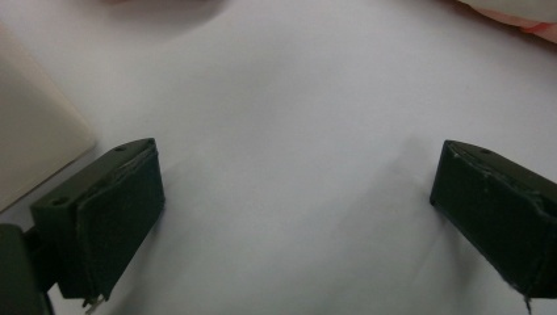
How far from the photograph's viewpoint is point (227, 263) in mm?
89

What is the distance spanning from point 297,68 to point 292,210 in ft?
0.200

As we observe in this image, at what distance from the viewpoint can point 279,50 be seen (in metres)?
0.125

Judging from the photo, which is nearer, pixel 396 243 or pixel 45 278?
pixel 45 278

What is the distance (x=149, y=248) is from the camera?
90 mm

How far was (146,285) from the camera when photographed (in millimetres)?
86

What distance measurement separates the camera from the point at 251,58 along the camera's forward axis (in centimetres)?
12.2

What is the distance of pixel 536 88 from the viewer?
12.1 centimetres

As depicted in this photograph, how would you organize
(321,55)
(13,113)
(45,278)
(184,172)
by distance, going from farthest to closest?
1. (321,55)
2. (184,172)
3. (13,113)
4. (45,278)

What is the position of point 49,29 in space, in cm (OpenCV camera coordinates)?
(-10.2, -5.7, 12.5)

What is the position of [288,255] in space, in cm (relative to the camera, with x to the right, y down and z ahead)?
(0.3, 3.1, 9.1)

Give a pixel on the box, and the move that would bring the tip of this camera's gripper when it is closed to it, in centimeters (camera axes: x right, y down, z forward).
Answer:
[33, 151], offset (-8.2, -0.9, -2.9)

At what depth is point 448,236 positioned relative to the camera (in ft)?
0.307

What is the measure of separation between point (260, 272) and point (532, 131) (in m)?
0.118

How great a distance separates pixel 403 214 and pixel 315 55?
0.074m

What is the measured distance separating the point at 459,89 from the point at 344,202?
7.2 centimetres

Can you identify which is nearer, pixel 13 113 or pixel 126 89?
pixel 13 113

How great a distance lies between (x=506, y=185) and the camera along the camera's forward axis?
6.3 cm
